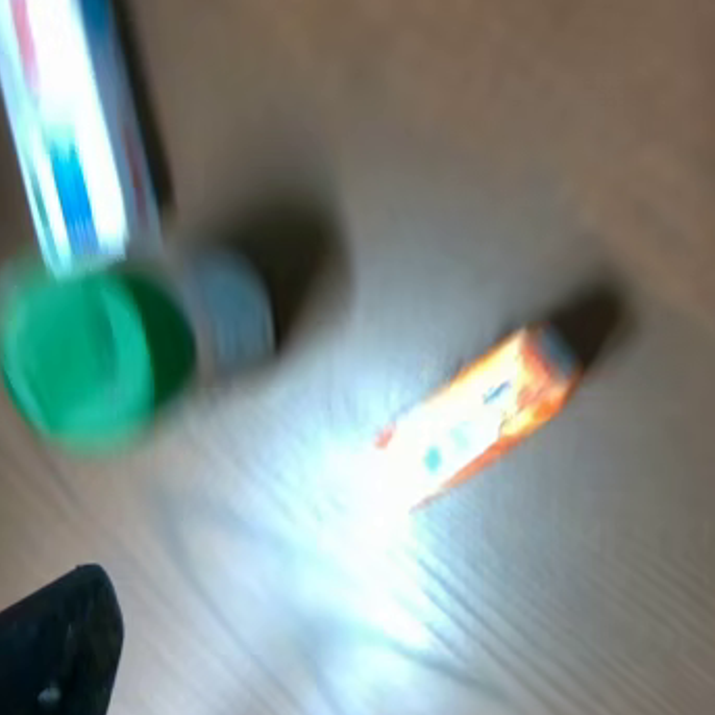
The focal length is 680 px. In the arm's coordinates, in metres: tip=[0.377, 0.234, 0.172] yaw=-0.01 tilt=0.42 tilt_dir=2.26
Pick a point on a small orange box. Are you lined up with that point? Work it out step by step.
Small orange box: at (503, 397)
Spot straight below the gripper: (572, 398)
Gap right in the image ≈ -0.018 m
Gap up in the image ≈ 0.008 m
Image right, in the arm's axes = (cos(yaw), sin(yaw)) = (cos(-0.01), sin(-0.01)) = (1.000, -0.010)
Image up, in the arm's axes = (-sin(yaw), cos(yaw)) = (0.010, 1.000)
Move = gap right × image right + gap up × image up = -0.018 × (1.000, -0.010) + 0.008 × (0.010, 1.000) = (-0.018, 0.008) m
New position = tip + move = (0.377, 0.234) + (-0.018, 0.008) = (0.359, 0.242) m
Distance to move = √((-0.018)² + 0.008²) = 0.01970 m
Lined up (within 0.02 m)? 0.01970 < 0.02, so yes
